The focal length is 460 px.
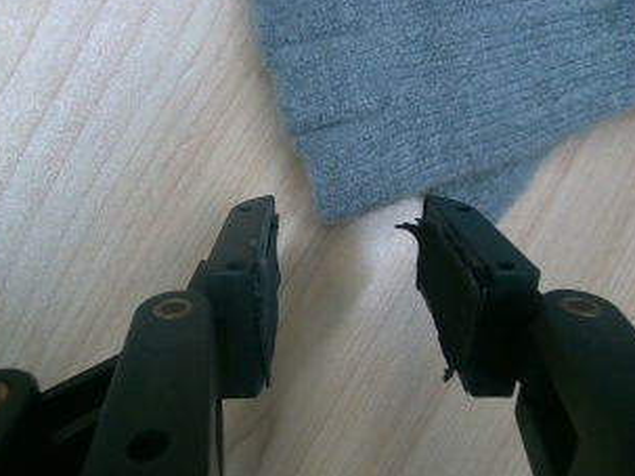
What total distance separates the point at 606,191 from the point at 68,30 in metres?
0.164

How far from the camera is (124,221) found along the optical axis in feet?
0.391

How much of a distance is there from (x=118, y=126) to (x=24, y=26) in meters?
0.034

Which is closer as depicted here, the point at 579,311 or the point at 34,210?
the point at 579,311

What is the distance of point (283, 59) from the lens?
0.119m

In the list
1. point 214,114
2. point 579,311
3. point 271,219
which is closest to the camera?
point 579,311

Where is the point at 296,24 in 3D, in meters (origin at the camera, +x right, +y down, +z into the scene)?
(-0.005, -0.056, 0.119)

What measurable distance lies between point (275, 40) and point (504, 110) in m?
0.066

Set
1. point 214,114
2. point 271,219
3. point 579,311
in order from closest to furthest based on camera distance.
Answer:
point 579,311 < point 271,219 < point 214,114

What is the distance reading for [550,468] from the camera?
2.57 inches

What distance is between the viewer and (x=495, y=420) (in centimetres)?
13.7

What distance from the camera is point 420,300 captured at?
0.133 metres

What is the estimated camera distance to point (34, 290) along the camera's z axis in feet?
0.378

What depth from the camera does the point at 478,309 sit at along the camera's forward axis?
0.076m

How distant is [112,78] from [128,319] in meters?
0.063

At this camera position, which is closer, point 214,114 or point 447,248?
point 447,248

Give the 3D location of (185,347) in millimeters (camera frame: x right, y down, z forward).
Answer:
(-19, 16, 65)

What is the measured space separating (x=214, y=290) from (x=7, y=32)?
94 mm

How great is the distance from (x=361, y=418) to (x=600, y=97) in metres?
0.116

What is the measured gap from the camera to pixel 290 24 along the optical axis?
119mm

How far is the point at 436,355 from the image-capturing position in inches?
5.27

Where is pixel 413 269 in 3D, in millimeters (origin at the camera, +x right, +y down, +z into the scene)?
(28, 9, 133)

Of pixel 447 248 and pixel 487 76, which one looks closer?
pixel 447 248
